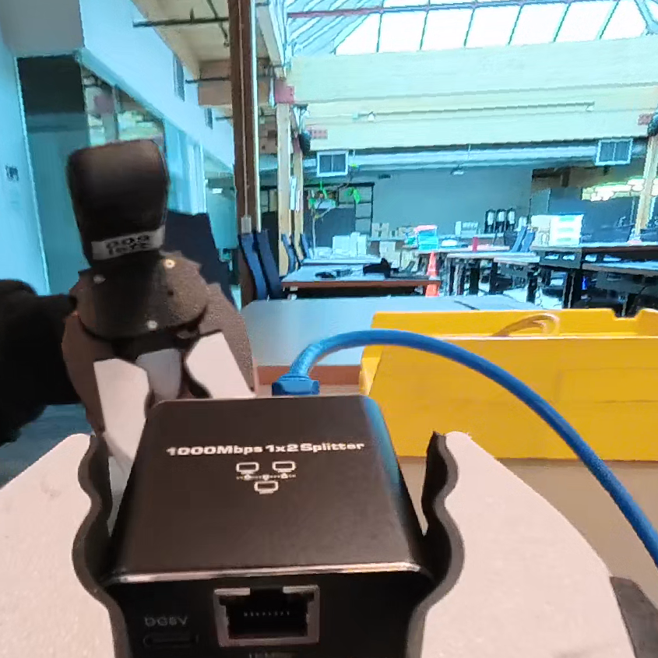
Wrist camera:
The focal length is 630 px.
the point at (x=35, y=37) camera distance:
213.6 inches
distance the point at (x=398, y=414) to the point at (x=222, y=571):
17.5 inches
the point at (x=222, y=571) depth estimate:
3.3 inches
